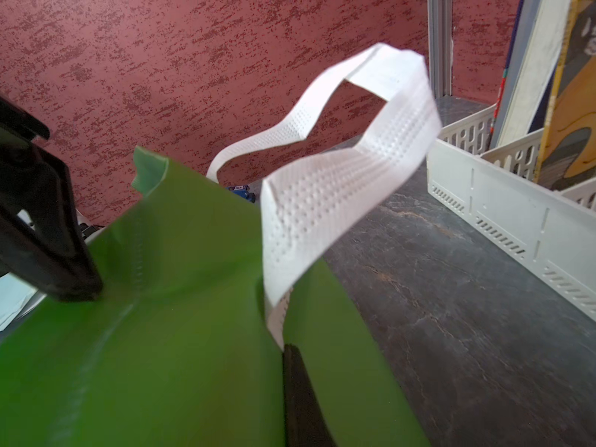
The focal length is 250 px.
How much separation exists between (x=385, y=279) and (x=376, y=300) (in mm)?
30

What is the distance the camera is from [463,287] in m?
0.28

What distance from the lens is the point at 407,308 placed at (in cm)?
28.3

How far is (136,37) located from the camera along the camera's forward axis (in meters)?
0.48

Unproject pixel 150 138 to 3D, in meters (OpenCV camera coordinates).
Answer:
(-0.367, -0.196, 0.589)

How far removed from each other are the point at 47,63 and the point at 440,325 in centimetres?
80.3

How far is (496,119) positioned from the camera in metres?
0.33

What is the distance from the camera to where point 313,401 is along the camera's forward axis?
2.72 inches

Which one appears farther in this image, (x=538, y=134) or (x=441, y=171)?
(x=441, y=171)

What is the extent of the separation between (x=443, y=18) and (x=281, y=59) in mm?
361

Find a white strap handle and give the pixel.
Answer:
(331, 185)

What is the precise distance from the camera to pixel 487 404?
8.25 inches

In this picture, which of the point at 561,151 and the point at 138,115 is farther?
the point at 138,115

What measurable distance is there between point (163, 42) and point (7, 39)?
29.9 cm

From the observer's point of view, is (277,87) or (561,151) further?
(277,87)

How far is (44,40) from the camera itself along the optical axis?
45.5 cm

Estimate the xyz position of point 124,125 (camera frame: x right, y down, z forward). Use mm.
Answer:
(-415, -218, 562)

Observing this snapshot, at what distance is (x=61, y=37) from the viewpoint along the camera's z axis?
458 mm
